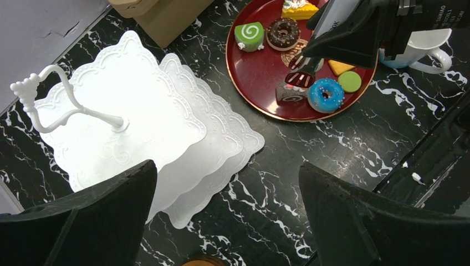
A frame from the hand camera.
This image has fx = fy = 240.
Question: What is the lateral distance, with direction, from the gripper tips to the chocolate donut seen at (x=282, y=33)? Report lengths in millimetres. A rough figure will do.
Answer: right by 109 millimetres

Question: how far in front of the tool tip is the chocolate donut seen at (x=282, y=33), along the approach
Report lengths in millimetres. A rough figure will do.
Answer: around 392 millimetres

